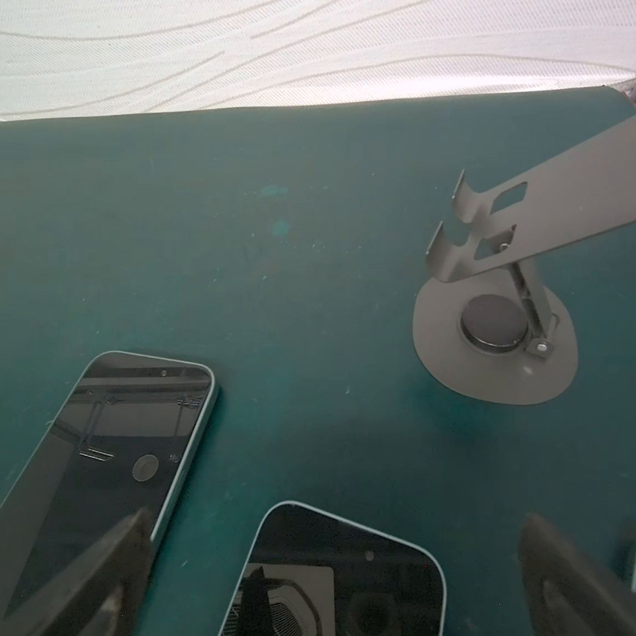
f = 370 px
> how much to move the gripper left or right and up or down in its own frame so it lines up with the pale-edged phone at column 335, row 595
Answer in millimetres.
Move the gripper 2 mm to the right and 58 mm down.
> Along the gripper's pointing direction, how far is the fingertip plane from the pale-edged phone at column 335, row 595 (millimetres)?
Still 19 mm.
